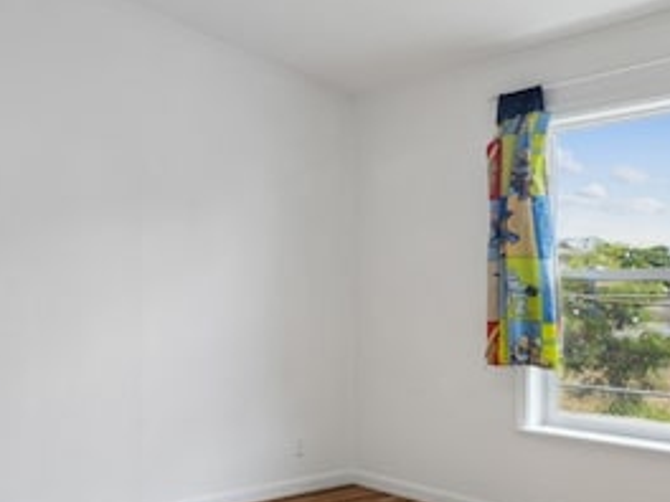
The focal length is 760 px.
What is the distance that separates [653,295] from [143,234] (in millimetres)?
2439

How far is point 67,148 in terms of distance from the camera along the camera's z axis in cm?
356

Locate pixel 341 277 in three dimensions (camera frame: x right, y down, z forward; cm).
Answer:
(1, 17, 493)

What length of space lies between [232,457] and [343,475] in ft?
3.07

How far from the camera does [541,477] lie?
162 inches

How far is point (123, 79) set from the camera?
150 inches

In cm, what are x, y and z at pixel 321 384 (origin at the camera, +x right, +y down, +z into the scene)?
(-11, 82, 477)

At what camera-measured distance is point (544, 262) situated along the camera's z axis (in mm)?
4082

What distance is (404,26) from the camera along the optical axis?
4071 millimetres

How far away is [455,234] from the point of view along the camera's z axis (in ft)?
14.8

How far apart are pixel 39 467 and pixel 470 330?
7.92 ft

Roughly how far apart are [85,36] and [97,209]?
86 centimetres

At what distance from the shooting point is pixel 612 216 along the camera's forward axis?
4.11 metres

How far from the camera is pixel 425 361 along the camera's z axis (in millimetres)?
4635

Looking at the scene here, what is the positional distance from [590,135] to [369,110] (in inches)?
51.8

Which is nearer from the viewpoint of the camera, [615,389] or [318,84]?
[615,389]

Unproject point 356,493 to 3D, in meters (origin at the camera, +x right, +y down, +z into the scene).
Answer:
(0.10, 1.46, 4.70)

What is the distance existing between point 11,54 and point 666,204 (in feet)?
10.2

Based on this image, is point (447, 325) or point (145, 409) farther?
point (447, 325)

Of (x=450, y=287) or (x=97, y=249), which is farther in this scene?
(x=450, y=287)

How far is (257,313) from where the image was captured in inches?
174
